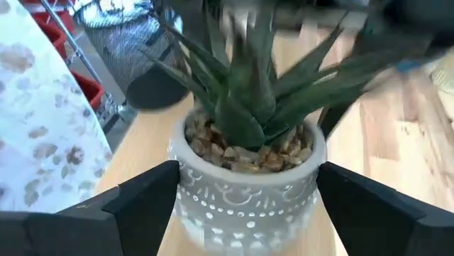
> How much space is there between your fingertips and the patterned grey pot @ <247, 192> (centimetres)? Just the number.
1.9
